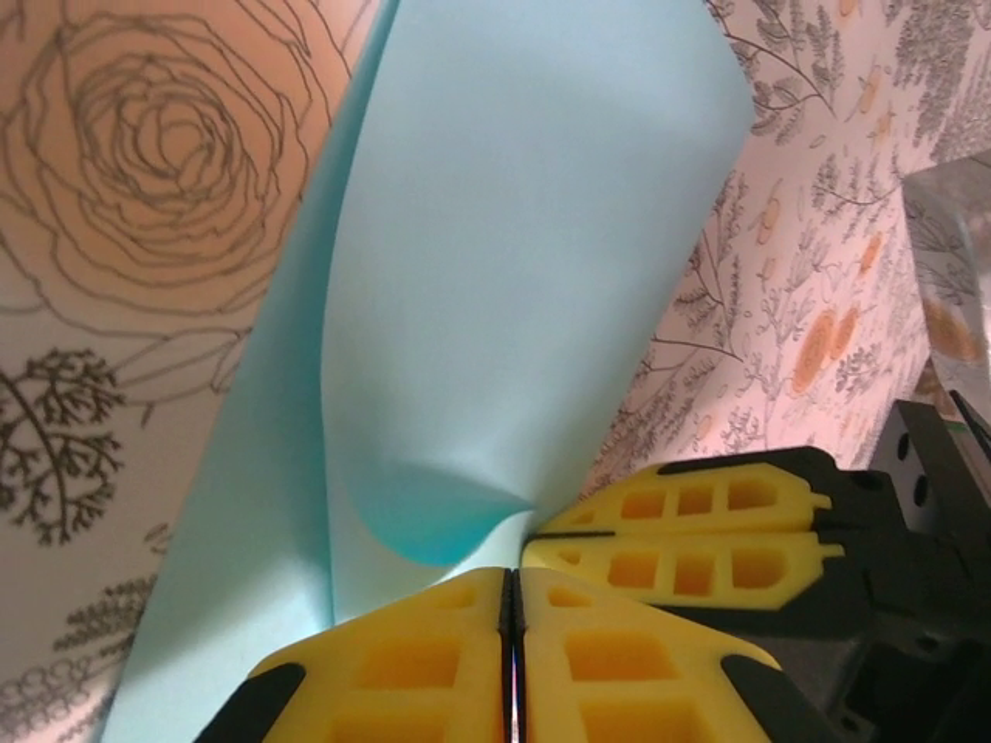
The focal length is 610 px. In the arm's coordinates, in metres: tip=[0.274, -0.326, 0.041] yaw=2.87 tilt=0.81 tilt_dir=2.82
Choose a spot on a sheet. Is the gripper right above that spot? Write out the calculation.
Sheet: pixel (513, 265)
Going straight down, the gripper lands at: (406, 515)
Gap right in the image ~ 0.027 m
Gap up in the image ~ 0.041 m
Image right, in the arm's axes = (cos(yaw), sin(yaw)) = (cos(2.87), sin(2.87)) = (-0.963, 0.268)
Image up, in the arm's axes = (-sin(yaw), cos(yaw)) = (-0.268, -0.963)
Move = gap right * image right + gap up * image up = 0.027 * (-0.963, 0.268) + 0.041 * (-0.268, -0.963) = (-0.037, -0.032) m
New position = tip + move = (0.274, -0.326) + (-0.037, -0.032) = (0.237, -0.358) m
Distance to move = sqrt((-0.037)**2 + (-0.032)**2) = 0.049 m
Lined up (within 0.02 m)? 0.049 >= 0.02, so no
